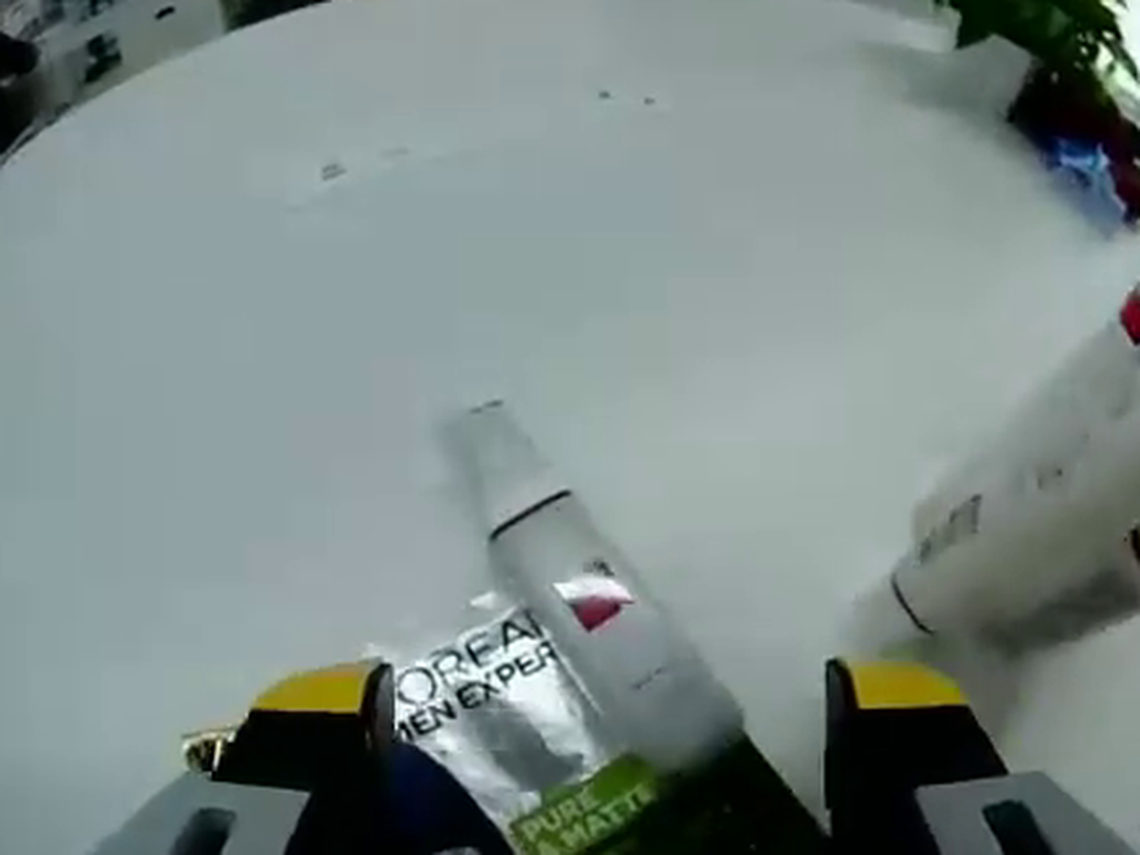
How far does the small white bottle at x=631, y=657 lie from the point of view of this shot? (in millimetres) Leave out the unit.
130
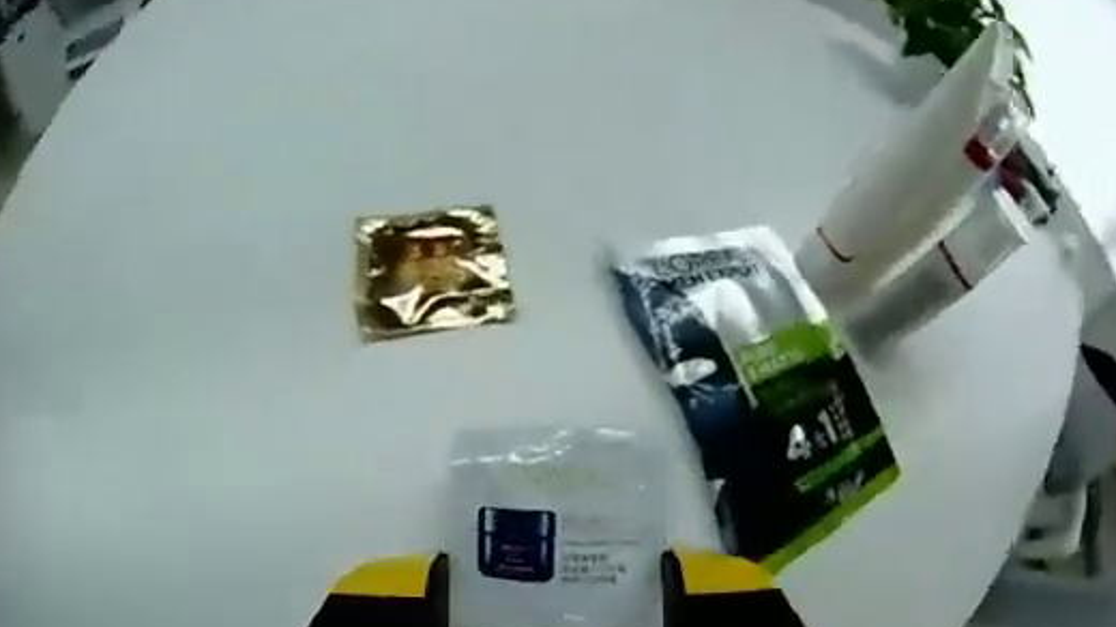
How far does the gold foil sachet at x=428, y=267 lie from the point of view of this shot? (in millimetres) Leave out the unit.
184
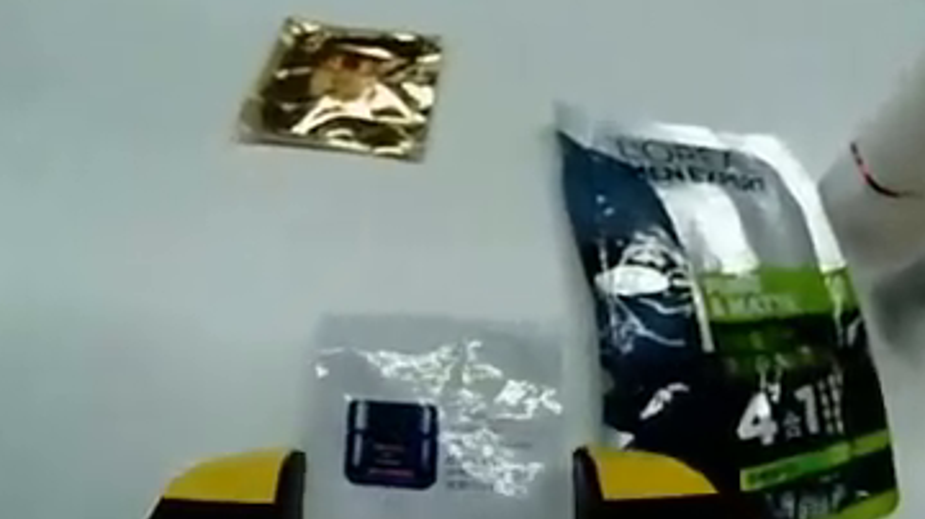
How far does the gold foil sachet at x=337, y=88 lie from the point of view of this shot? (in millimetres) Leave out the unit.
187
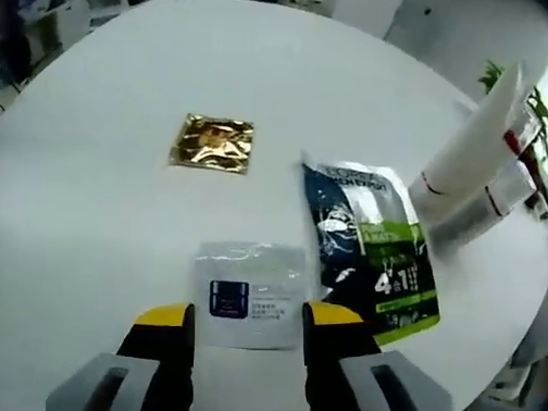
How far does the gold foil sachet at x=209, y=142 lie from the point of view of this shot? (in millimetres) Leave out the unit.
188
